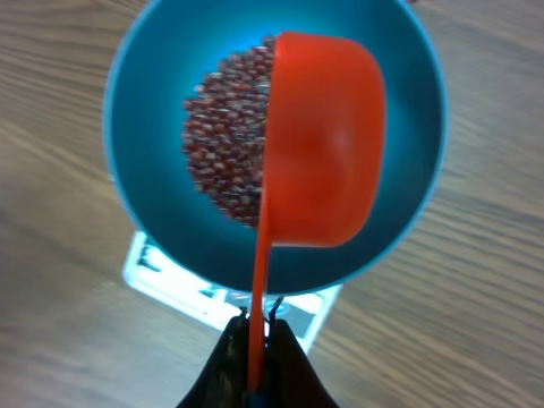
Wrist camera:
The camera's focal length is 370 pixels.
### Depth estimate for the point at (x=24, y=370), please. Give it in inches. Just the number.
12.7

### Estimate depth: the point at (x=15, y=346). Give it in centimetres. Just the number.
32.3

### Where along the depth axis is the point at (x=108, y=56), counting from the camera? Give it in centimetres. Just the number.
28.8

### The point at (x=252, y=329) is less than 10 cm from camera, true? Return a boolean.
true

